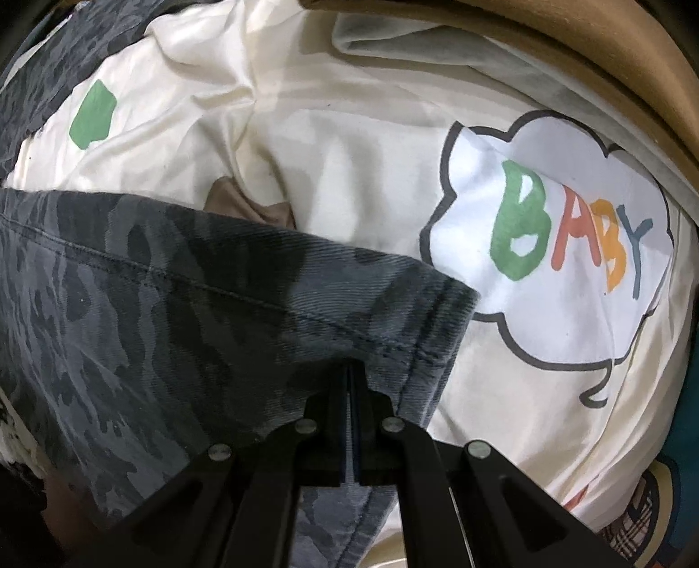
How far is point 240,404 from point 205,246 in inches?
2.99

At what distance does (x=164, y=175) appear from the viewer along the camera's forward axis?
11.9cm

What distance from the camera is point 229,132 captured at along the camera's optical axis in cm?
11.4

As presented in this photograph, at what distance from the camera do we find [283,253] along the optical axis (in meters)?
0.111

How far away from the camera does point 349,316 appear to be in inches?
4.32

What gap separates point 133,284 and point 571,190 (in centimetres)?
24.0

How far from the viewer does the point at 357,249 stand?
0.359 feet

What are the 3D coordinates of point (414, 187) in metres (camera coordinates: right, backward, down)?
(0.028, -0.113, -0.042)

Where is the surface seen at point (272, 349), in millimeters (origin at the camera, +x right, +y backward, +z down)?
(-33, -113, 28)

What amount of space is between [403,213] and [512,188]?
5.6cm

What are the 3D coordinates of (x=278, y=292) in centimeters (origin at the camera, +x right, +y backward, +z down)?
(-2.9, -11.1, 0.3)

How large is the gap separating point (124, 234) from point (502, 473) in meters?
0.193

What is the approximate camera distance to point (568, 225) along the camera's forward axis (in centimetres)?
10.9

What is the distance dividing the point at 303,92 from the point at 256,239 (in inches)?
3.01

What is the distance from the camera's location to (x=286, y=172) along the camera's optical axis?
0.116 meters

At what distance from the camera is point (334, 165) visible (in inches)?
4.50

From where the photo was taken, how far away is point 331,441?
0.070m

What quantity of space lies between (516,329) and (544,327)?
0.71 inches
